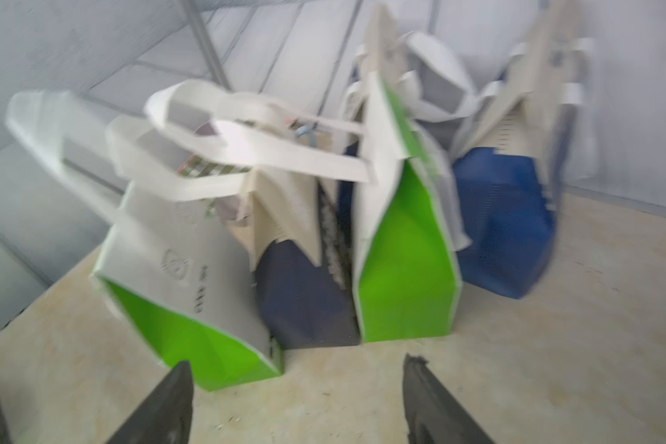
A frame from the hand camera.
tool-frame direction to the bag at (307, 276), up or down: Down
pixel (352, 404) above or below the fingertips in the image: Below
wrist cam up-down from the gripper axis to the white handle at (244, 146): Up by 0.9 in
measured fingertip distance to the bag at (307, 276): 7.4 in
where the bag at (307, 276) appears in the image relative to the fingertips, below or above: Above
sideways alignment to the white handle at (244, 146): Left by 1.6 in
